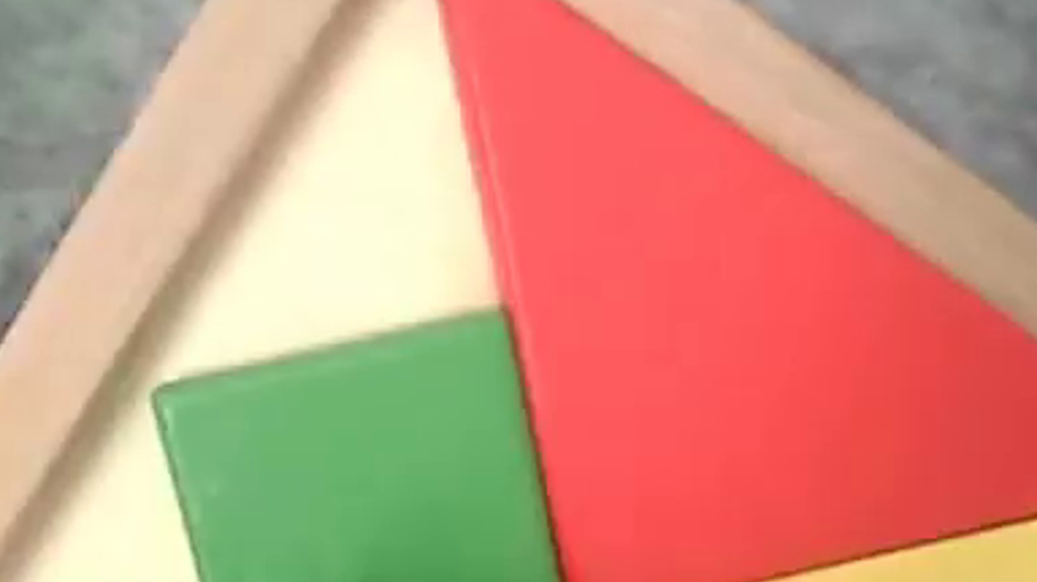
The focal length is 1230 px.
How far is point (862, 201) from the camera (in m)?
0.12
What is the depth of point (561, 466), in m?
0.12
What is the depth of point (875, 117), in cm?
12.1
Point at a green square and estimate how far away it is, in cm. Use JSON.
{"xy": [366, 483], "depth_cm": 12.2}
